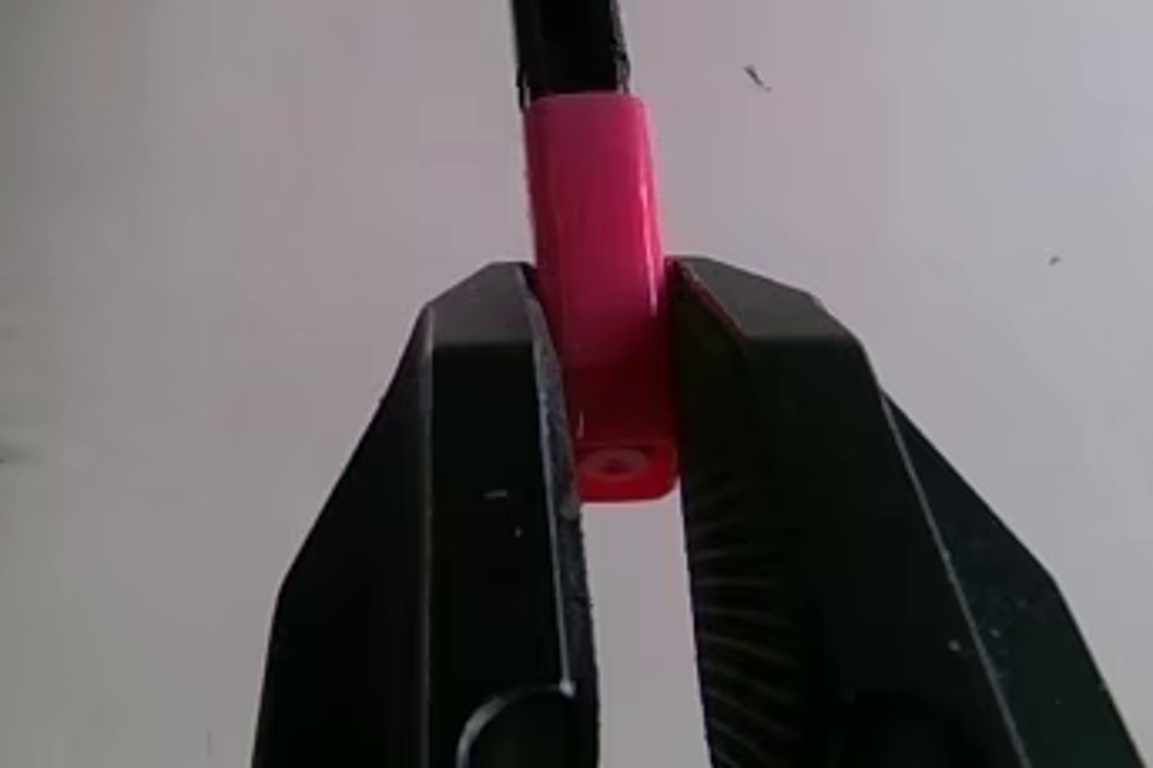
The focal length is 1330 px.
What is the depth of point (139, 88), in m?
0.20
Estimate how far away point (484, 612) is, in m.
0.06
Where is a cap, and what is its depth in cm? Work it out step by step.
Position in the image: (591, 253)
Edge pixels: (584, 90), (621, 501)
Span in the image = sqrt((621 - 584)^2 + (501 - 90)^2) = 413 px
Real span: about 3.1 cm
Depth = focal length * real span / span in the image = 1330 * 3.1 / 413 = 10.0 cm
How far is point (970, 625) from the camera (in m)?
0.06
